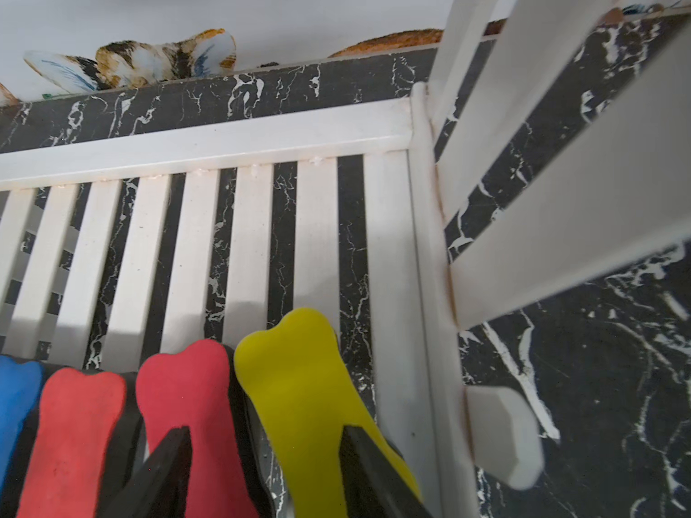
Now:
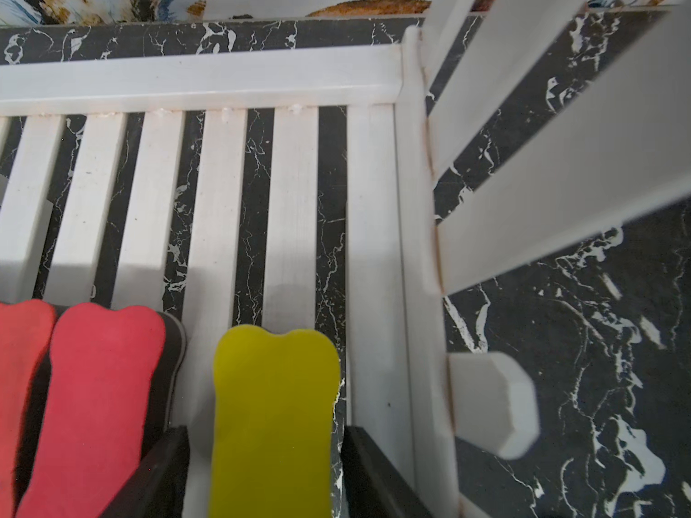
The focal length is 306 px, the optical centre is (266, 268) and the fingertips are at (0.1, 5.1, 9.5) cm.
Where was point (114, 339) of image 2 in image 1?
[188, 378]
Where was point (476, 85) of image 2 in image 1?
[477, 134]
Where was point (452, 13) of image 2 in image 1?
[453, 67]
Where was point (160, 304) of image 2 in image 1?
[202, 333]
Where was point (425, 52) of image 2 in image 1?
[431, 105]
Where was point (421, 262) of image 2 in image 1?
[436, 300]
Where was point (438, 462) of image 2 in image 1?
[459, 490]
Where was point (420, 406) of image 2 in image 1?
[442, 437]
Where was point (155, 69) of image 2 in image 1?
[194, 137]
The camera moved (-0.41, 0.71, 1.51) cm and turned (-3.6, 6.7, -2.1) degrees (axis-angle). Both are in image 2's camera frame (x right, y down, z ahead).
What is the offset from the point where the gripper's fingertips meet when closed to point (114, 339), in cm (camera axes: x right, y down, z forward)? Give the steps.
In image 1: (188, 378)
Lens distortion: small, but non-square pixels can throw off triangulation
Depth by eye ≈ 9.9 cm
Right of the camera ≈ -4.9 cm
Down from the camera ≈ 2.1 cm
Offset = (right, down, depth) − fingertips = (-4.9, 2.1, 9.9) − (0.1, 5.1, 9.5) = (-5.0, -3.0, 0.4) cm
Would the fingertips close on that exact spot? no
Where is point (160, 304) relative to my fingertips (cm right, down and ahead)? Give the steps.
In image 1: (202, 333)
Lens distortion: small, but non-square pixels can throw off triangulation
Depth by eye ≈ 12.2 cm
Right of the camera = (x − centre x) × depth / focal length = (160 − 266) × 12.2 / 306 = -4.2 cm
Down from the camera = (y − centre y) × depth / focal length = (304 − 268) × 12.2 / 306 = 1.4 cm
Offset = (right, down, depth) − fingertips = (-4.2, 1.4, 12.2) − (0.1, 5.1, 9.5) = (-4.3, -3.7, 2.7) cm
Would the fingertips close on that exact spot? no
